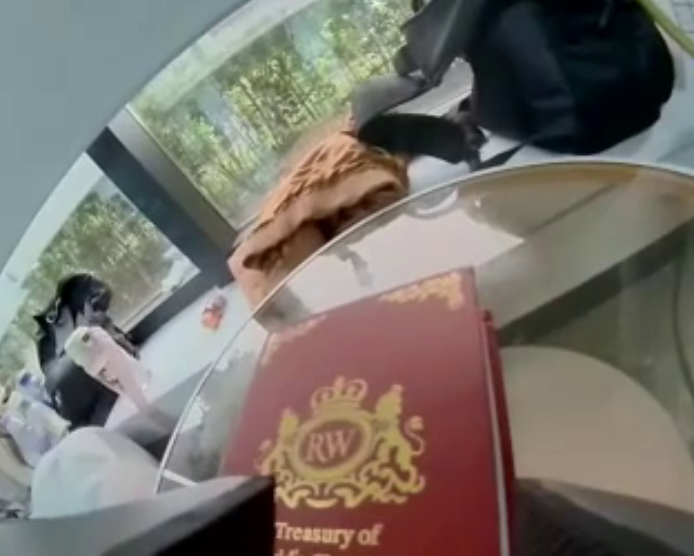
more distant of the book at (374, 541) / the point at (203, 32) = point at (203, 32)
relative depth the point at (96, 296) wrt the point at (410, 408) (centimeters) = 64.6
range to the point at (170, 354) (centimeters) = 69.0
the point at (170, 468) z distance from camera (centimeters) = 30.7
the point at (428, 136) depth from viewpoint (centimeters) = 54.1
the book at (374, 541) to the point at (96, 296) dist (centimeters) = 95.6
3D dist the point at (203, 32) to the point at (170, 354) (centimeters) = 61.3
